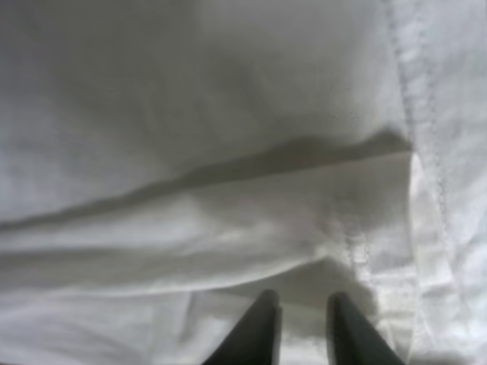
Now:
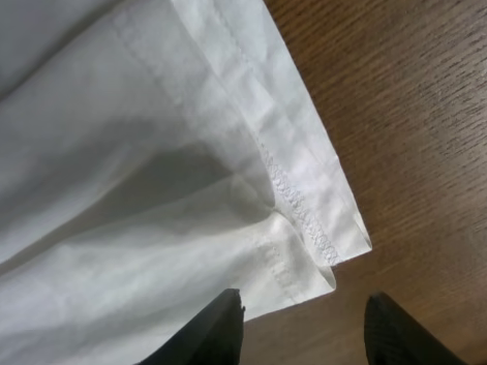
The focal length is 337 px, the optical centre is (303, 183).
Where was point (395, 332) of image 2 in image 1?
on the gripper
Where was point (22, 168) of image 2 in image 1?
[219, 221]
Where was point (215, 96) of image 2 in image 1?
[462, 234]
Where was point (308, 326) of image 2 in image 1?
out of view
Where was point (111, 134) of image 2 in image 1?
[324, 227]
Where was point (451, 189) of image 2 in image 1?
out of view
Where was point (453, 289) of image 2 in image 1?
out of view
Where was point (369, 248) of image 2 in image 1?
out of view
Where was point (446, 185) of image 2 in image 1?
out of view
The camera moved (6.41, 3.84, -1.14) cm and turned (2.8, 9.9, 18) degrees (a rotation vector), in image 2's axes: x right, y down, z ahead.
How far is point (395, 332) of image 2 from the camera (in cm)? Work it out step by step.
In image 1: it moves with the camera, so can't triangulate
Estimated depth ≈ 6.8 cm
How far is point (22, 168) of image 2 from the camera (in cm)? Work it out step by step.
In image 1: (219, 221)
Lens distortion: small
Without the rotation = (219, 221) rotated by (-2.8, -9.9, -18) degrees = (174, 275)
Disparity in x = 174 - 22 = 152 px
Pixels from centre = 174 - 303 = -129 px
Depth = (focal length × move right - pixels from centre × move ahead) / disparity = (337 × 6.41 - (-129) × (-1.14)) / 152 = (2160.17 - 147.06) / 152 = 2013.11 / 152 = 13.2 cm
